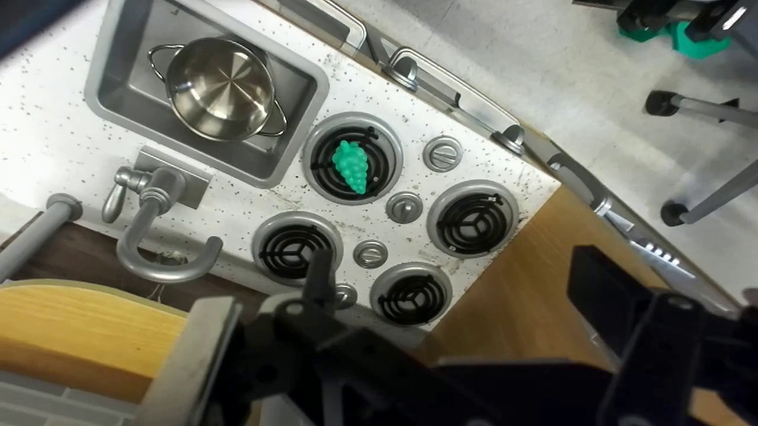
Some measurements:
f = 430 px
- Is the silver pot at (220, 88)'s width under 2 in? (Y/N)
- N
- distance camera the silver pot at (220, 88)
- The silver pot at (220, 88) sits 22.0 in from the camera.
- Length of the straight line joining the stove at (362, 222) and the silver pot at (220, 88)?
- A straight line from the stove at (362, 222) to the silver pot at (220, 88) would be 10.2 in long.
